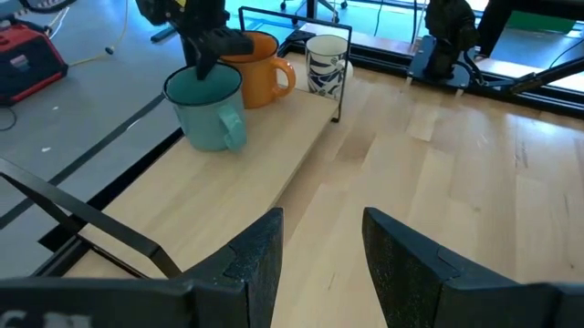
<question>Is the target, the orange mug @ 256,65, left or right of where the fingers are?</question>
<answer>From what I can see, left.</answer>
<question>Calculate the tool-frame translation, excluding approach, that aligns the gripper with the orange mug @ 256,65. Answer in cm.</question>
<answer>It's 7 centimeters left and 5 centimeters up in the gripper's frame.</answer>
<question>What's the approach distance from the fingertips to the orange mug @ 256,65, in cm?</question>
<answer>Approx. 40 centimeters.</answer>
